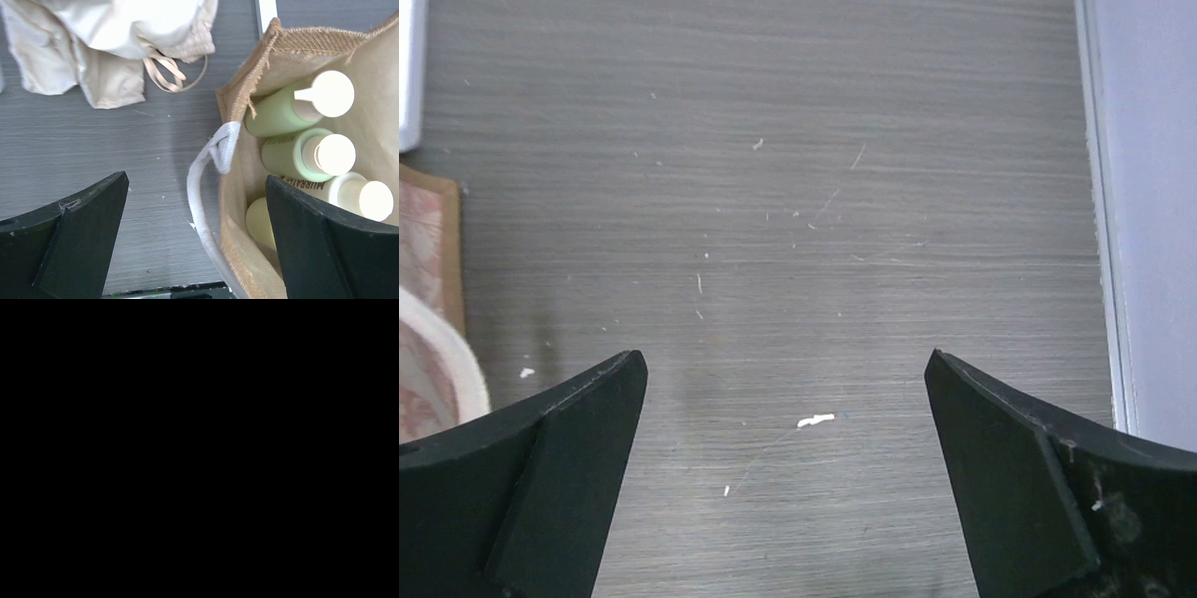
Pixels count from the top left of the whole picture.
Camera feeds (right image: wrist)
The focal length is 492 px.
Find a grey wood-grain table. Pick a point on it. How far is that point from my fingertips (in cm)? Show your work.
Where the fingertips would meet: pixel (784, 363), depth ≈ 14.9 cm
Grey wood-grain table: pixel (811, 185), depth ≈ 43.9 cm
Forward = object depth - fingertip depth = 43.9 - 14.9 = 29.0 cm
Right of the fingertips ≈ 2.0 cm
Down from the fingertips ≈ -12.4 cm
Total distance = sqrt(forward^2 + right^2 + down^2) = sqrt(29.0^2 + 2.0^2 + (-12.4)^2) = 31.6 cm
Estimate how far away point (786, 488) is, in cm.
39.9
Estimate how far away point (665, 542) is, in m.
0.38
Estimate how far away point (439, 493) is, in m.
0.07
